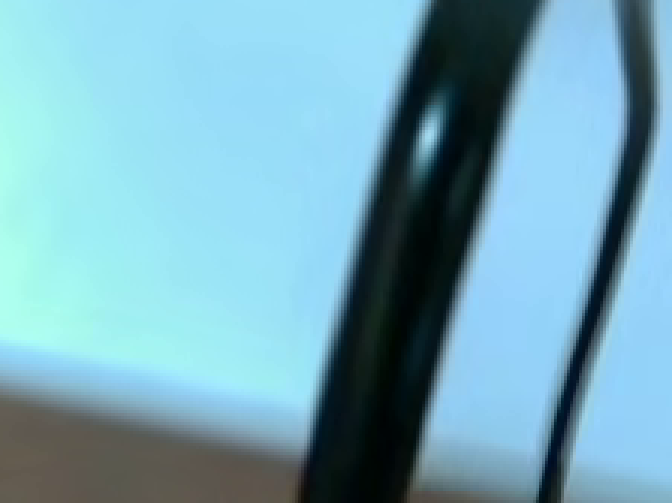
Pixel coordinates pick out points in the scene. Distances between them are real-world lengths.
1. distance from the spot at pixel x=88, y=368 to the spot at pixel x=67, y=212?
0.122 meters.
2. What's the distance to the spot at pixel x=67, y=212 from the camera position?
0.601 meters.
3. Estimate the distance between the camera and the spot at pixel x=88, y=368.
0.664 meters.
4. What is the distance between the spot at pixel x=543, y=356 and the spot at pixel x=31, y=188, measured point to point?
0.326 meters.
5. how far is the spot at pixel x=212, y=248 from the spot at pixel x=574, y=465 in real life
0.260 meters.
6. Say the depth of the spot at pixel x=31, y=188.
0.599 meters.
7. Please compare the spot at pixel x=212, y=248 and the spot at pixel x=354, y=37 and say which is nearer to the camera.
The spot at pixel x=354, y=37.
